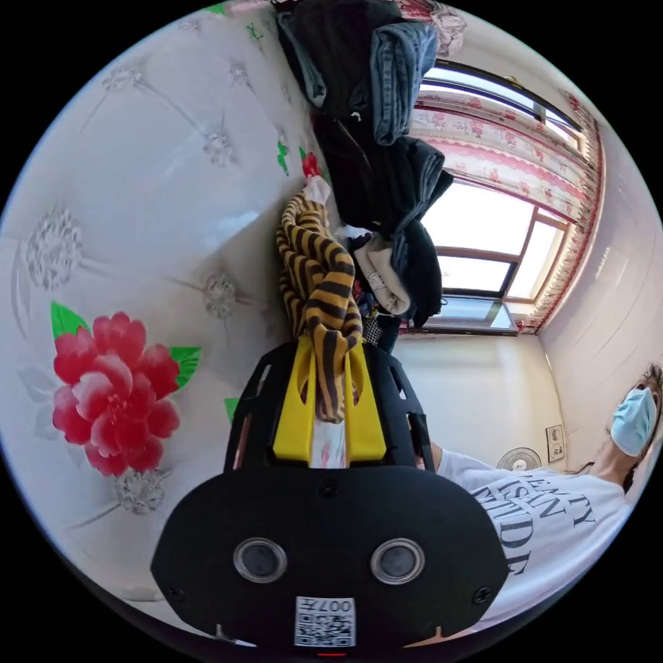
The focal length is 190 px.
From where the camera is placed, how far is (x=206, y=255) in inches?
4.51

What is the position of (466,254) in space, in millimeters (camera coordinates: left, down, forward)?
(-1568, -964, 1876)

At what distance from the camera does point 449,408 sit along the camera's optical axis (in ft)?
6.15

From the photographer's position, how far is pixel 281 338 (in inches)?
9.00

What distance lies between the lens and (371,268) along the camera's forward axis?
25.27 inches

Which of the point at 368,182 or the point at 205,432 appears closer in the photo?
the point at 205,432

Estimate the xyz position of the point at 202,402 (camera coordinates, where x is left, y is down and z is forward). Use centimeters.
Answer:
(9.3, 4.7, 11.3)

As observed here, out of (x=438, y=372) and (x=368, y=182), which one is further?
(x=438, y=372)

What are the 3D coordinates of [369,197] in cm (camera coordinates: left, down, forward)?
(-9.7, -37.9, 45.1)

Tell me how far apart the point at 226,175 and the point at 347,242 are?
582 millimetres

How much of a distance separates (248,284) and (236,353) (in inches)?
2.52

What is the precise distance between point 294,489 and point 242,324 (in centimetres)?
14.6

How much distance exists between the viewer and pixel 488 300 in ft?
7.34

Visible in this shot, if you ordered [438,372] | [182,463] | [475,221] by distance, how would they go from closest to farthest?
[182,463], [475,221], [438,372]

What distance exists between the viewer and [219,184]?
0.358 ft

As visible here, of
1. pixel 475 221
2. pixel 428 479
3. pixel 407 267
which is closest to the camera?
pixel 428 479

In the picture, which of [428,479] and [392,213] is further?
[392,213]

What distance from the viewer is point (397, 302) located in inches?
27.34

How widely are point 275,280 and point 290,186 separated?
0.489 feet

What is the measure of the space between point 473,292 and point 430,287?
2343 millimetres

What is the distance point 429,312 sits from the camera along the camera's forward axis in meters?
0.70

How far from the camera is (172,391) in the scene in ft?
0.30

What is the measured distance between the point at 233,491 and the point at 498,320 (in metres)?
3.30
